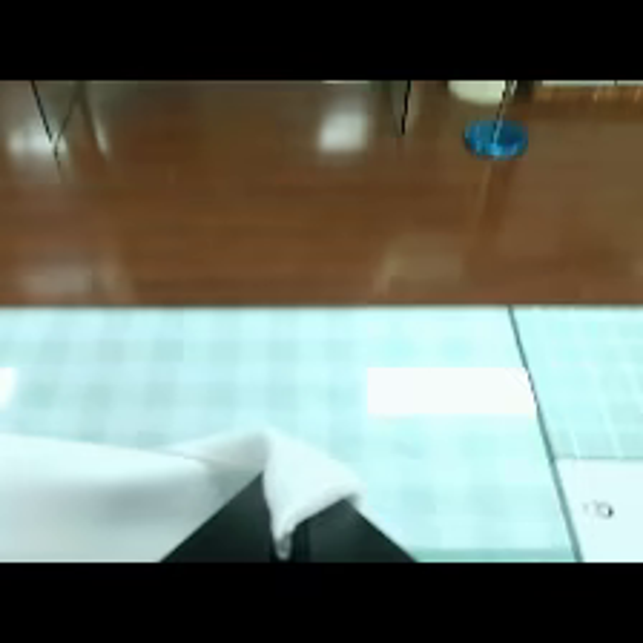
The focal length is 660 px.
How far does the surface at (81, 406) lie from the point of view of this shot?
Options: 854 millimetres | 1234 millimetres
Answer:
854 millimetres
So how far away from us is the surface at (262, 205) in this picture?
Options: 571 millimetres | 4496 millimetres | 2260 millimetres | 1136 millimetres
Answer:
1136 millimetres
What's the distance from my viewpoint to the surface at (208, 320)?
Options: 1825 millimetres | 954 millimetres | 261 millimetres | 499 millimetres
Answer:
954 millimetres
Using depth, how far is the surface at (621, 363) from the surface at (87, 426)?
Options: 717 millimetres | 1237 millimetres | 416 millimetres
Answer:
717 millimetres
Using depth, how far is the surface at (81, 406) from the surface at (426, 457)?
Options: 669 millimetres | 443 millimetres
Answer:
443 millimetres
